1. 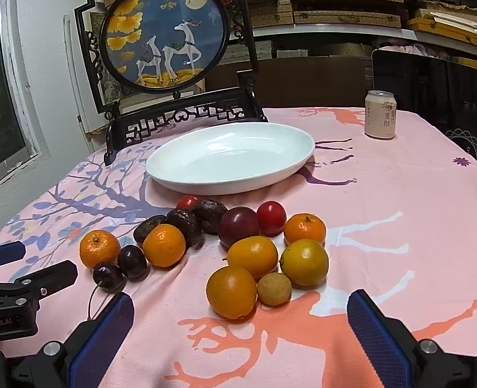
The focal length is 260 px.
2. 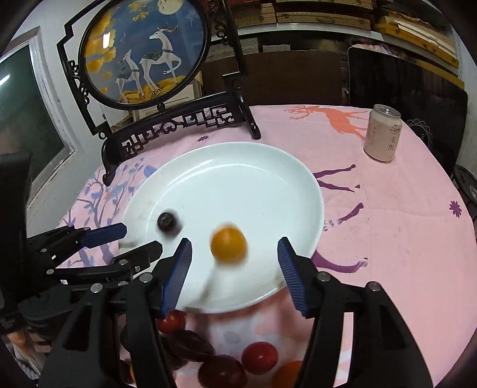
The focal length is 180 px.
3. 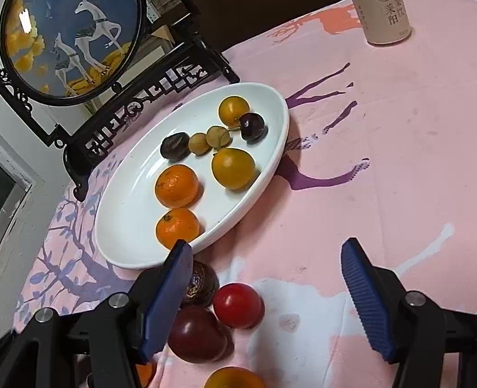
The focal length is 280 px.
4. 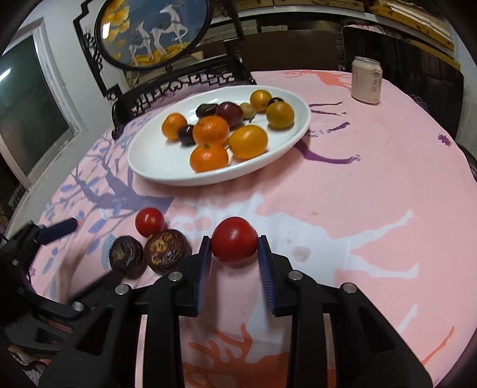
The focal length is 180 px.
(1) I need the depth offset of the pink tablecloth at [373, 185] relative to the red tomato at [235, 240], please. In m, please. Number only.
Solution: 0.032
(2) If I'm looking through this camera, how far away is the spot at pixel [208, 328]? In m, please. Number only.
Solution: 0.101
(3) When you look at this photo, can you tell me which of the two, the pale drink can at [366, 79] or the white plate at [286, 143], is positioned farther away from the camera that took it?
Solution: pale drink can
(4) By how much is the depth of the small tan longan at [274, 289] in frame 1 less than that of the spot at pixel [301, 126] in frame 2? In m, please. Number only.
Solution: 0.198
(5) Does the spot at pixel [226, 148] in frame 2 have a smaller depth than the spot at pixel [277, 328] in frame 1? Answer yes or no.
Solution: No
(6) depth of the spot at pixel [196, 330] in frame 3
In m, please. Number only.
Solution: 0.159
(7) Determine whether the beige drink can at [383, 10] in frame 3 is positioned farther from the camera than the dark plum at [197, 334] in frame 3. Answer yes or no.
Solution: Yes
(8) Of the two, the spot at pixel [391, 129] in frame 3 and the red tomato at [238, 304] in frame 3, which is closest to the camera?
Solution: red tomato at [238, 304] in frame 3
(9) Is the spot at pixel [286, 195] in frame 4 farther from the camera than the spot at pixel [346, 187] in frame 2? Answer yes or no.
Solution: No
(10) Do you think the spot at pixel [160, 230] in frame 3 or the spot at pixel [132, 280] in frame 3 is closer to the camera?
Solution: spot at pixel [160, 230] in frame 3
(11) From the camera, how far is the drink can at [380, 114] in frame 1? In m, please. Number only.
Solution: 0.415
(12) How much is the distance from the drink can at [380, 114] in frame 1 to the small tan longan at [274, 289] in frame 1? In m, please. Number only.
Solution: 0.409
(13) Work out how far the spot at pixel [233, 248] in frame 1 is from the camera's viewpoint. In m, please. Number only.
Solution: 0.199
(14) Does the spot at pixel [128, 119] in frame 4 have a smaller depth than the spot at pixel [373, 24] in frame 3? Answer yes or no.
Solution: No
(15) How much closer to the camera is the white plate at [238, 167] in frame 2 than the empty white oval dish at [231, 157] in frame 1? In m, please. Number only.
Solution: 0.135
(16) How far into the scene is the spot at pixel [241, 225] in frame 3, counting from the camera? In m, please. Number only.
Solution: 0.235
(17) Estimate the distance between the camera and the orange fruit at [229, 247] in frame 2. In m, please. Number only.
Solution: 0.163
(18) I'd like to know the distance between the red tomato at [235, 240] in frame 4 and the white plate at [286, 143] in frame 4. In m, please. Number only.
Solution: 0.097
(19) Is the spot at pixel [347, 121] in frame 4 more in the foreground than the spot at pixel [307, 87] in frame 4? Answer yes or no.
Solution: Yes
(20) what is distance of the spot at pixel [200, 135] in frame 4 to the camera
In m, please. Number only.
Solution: 0.206
